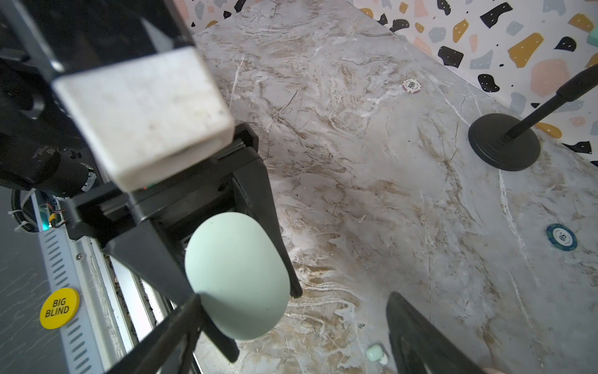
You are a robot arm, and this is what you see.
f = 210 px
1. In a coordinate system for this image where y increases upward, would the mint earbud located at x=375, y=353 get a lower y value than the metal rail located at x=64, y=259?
yes
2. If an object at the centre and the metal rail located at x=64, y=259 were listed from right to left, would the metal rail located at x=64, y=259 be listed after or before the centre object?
after
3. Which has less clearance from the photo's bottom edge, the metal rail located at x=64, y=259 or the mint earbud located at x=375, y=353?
the mint earbud
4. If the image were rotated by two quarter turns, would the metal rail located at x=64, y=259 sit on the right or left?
right
